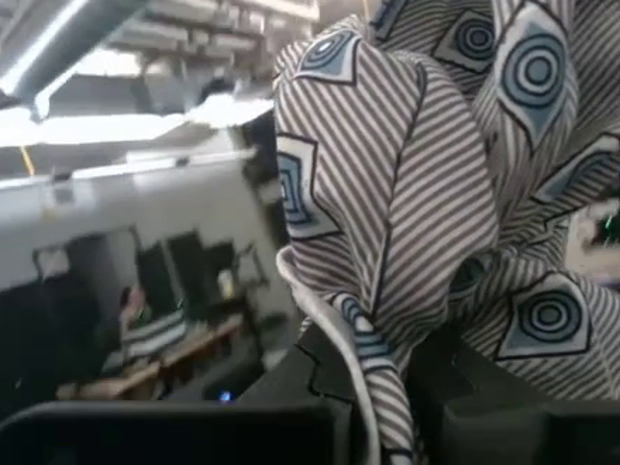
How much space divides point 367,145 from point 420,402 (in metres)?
0.047

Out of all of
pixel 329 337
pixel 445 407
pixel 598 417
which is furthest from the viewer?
pixel 329 337

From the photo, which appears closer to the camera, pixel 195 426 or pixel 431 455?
pixel 195 426

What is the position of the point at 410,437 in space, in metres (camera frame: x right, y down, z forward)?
(0.014, 0.029, 0.064)

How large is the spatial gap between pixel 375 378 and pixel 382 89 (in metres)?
0.054

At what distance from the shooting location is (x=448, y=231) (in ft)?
0.270

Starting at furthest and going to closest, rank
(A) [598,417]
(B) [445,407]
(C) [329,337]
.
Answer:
(C) [329,337]
(B) [445,407]
(A) [598,417]

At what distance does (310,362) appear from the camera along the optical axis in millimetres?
69

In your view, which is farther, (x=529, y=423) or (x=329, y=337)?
(x=329, y=337)

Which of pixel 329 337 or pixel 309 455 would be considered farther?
pixel 329 337

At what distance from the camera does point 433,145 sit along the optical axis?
8.5 cm

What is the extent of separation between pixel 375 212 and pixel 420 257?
0.47 inches

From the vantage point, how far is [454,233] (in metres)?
0.082

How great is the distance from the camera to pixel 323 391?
0.061 m

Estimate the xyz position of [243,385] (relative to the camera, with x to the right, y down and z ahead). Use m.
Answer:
(-0.556, 1.276, 3.840)

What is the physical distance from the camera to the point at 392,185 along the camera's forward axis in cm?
8.5

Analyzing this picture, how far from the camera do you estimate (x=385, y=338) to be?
0.084 meters

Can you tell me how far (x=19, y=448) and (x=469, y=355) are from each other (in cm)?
5.9

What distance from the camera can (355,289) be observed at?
88 millimetres

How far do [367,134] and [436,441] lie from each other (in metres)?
0.054

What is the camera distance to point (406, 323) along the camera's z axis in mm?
81

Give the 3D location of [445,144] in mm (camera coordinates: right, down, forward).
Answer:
(26, -17, 85)

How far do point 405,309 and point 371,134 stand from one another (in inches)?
1.32
